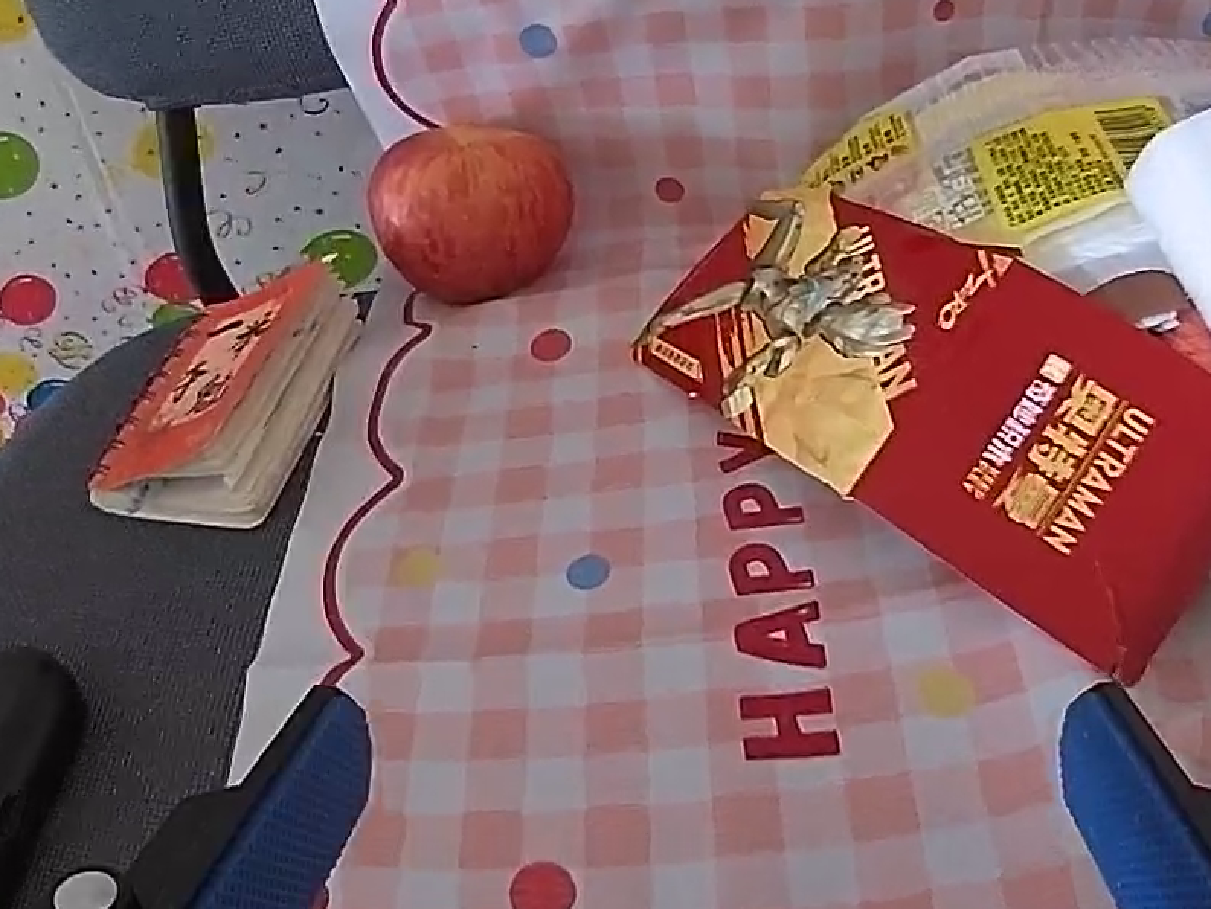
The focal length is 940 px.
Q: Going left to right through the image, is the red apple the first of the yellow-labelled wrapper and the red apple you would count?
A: Yes
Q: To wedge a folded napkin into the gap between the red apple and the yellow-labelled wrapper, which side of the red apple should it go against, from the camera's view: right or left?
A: Right
